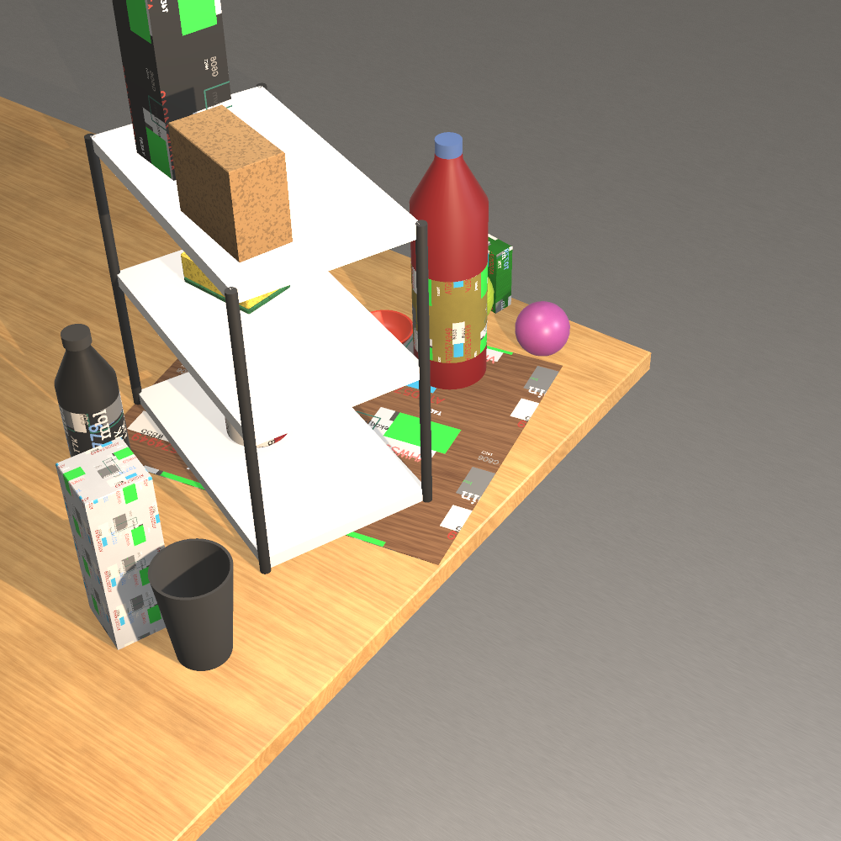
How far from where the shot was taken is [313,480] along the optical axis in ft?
5.27

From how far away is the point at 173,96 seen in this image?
1.39m

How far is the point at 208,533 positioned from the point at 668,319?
1.69 m

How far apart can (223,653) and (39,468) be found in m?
0.37

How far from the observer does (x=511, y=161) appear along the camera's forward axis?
354.7 centimetres

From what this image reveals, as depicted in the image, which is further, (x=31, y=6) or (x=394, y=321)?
(x=31, y=6)

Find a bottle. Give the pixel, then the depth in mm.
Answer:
(453, 266), 1634 mm

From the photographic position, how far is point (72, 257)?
1.98m

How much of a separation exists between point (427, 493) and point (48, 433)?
1.497ft

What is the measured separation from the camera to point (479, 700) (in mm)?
2297

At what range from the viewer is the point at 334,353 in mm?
1503

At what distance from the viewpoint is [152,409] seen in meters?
1.70

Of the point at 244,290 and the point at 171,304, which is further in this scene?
the point at 171,304

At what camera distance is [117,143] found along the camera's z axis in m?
1.50

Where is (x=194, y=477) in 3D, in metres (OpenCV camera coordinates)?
(-0.251, 0.063, 1.638)

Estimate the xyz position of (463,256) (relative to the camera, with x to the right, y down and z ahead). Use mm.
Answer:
(48, -181, 1629)

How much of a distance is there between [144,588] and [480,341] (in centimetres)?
52.0

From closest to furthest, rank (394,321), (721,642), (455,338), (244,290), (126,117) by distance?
1. (244,290)
2. (455,338)
3. (394,321)
4. (721,642)
5. (126,117)
